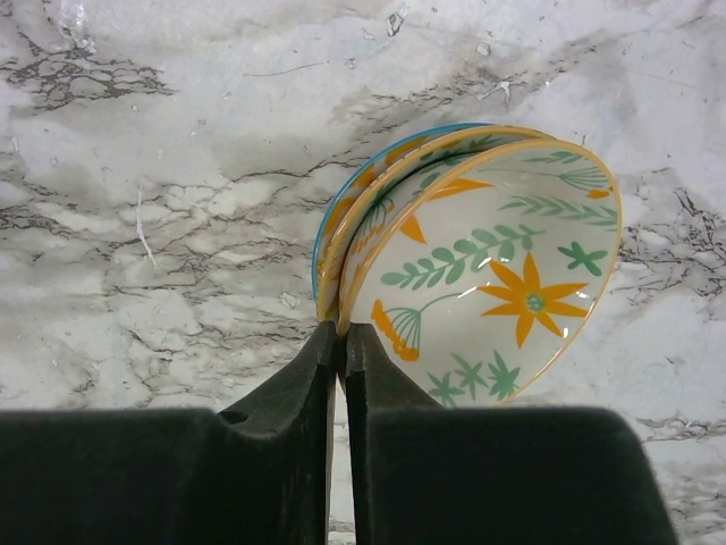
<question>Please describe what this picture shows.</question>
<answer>Dark gripper fingers are positioned at the edge of a stack of bowls decorated with orange flowers and green leaves, which rests on a white and grey marble-patterned surface.</answer>
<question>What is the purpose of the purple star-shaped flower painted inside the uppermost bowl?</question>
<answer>The star-shaped flower is orange rather than purple, and it appears to be decorative.</answer>
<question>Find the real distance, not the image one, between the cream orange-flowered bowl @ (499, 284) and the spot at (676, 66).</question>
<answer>~0.134 m</answer>
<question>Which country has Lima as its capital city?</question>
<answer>Peru</answer>
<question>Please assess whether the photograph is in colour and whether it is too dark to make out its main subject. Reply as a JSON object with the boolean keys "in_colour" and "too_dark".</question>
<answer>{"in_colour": true, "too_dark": false}</answer>
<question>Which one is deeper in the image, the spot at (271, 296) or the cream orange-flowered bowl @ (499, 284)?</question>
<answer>the spot at (271, 296)</answer>
